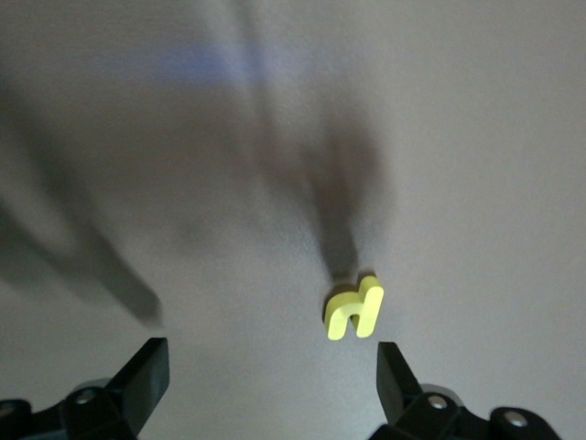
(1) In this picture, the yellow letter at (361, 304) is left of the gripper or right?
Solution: right
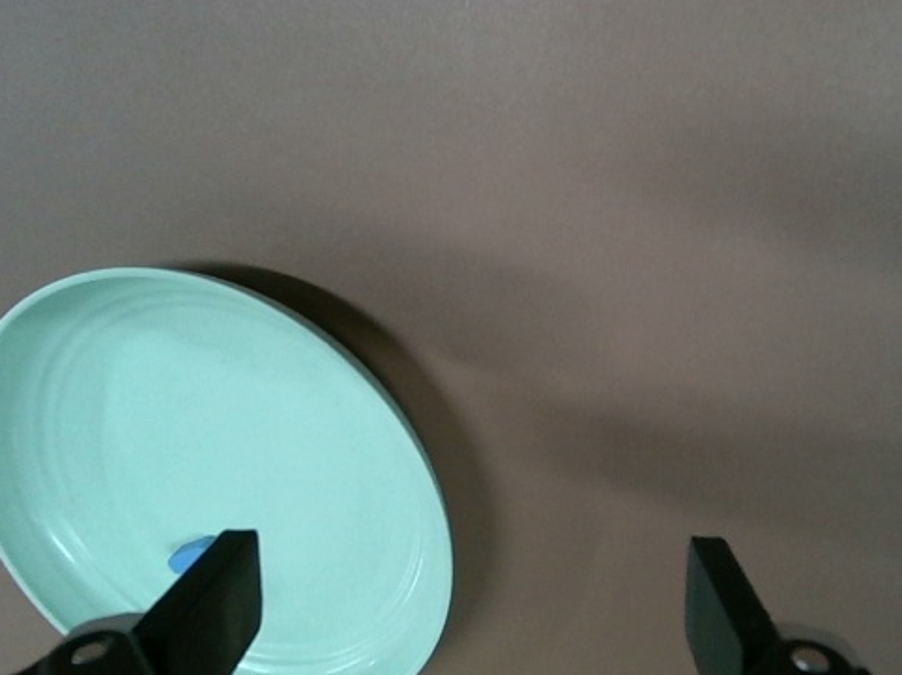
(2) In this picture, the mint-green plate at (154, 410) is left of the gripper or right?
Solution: left
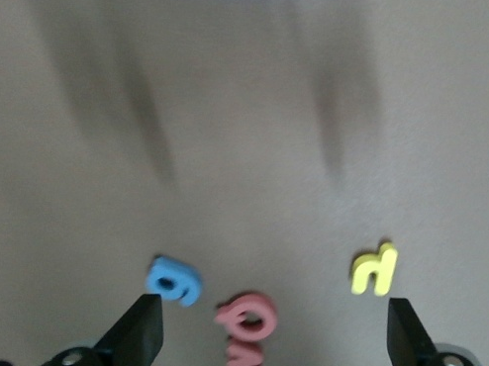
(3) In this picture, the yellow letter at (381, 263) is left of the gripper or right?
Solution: right
